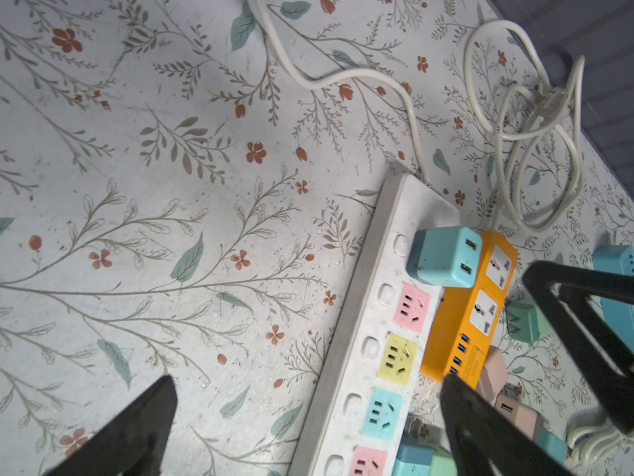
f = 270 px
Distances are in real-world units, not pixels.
Find the distance between point <182, 347> and point <59, 374>. Round it.
Answer: 7 cm
distance camera point <59, 330>
Round it.
Answer: 15 cm
camera to point <382, 346> longer than camera to point <59, 374>? Reply YES or NO.
Answer: YES
Find out if point <182, 347> is farther than 40 cm from the camera
Reply YES or NO.
Answer: NO
